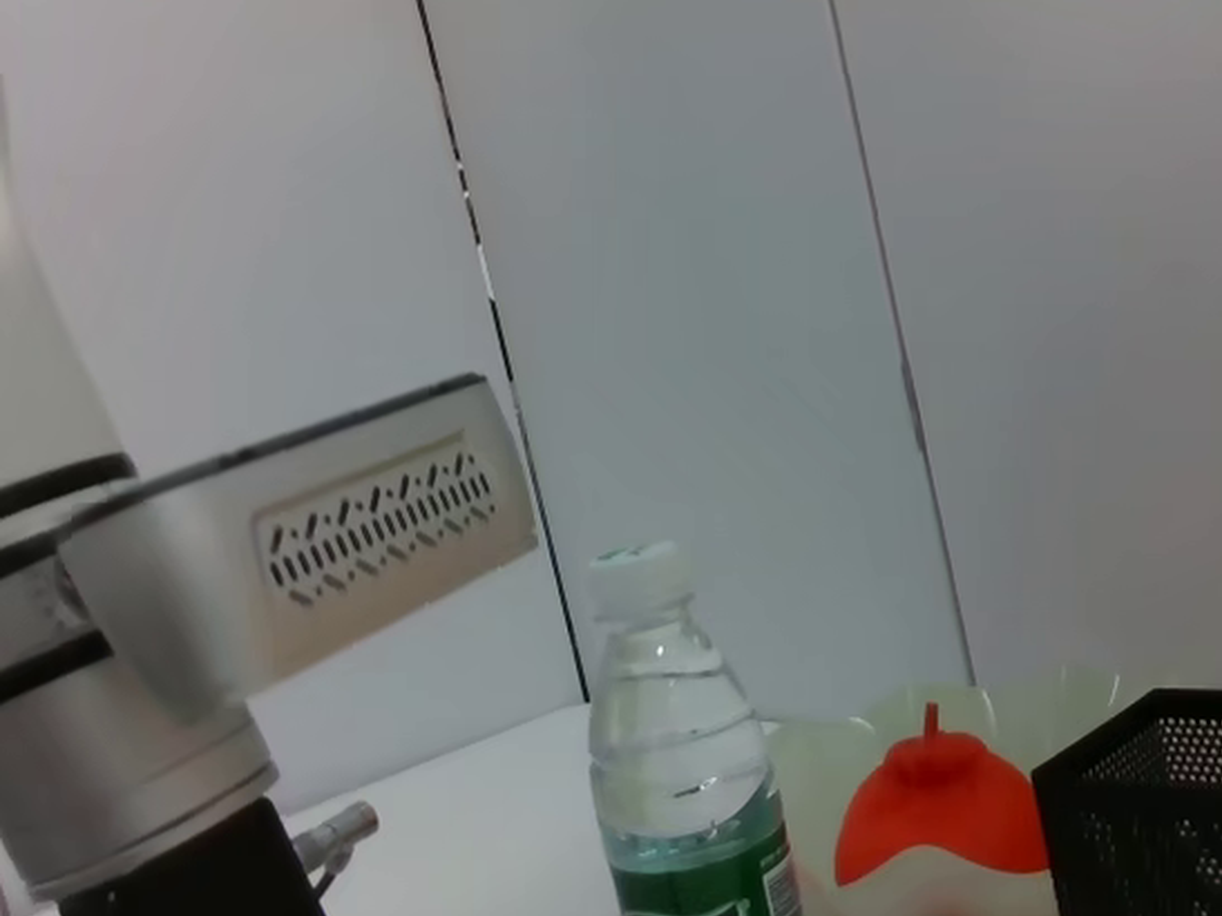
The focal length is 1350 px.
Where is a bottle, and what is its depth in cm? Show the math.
Pixel: (682, 774)
Edges: (594, 802), (770, 761)
Size in the image = √((770 - 594)² + (802 - 761)²) = 181 px
Physical size ≈ 5.8 cm
Depth = focal length · physical size / size in the image = 1350 · 5.8 / 181 = 43.3 cm
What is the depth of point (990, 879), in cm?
44.8
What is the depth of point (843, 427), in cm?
73.9
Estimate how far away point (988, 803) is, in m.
0.488
